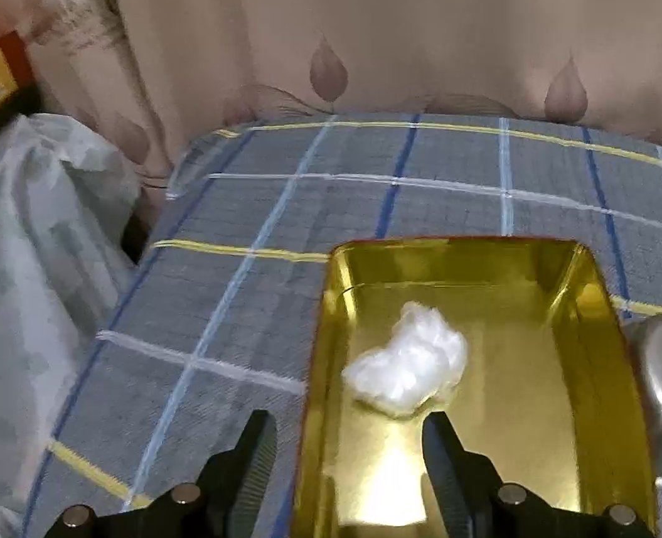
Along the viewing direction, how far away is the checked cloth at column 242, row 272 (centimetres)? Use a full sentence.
The range from the camera to the checked cloth at column 242, row 272 is 31.9 centimetres.
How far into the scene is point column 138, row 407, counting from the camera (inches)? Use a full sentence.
The z-distance from the camera to point column 138, row 407 is 9.7 inches.
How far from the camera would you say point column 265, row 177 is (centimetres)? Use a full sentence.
From the lens, point column 265, row 177 is about 40.9 centimetres away.
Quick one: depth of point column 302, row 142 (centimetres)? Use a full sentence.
Point column 302, row 142 has a depth from the camera of 44.4 centimetres.
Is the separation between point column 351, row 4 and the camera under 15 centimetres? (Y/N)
N.
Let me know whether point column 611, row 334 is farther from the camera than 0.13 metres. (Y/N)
Y.
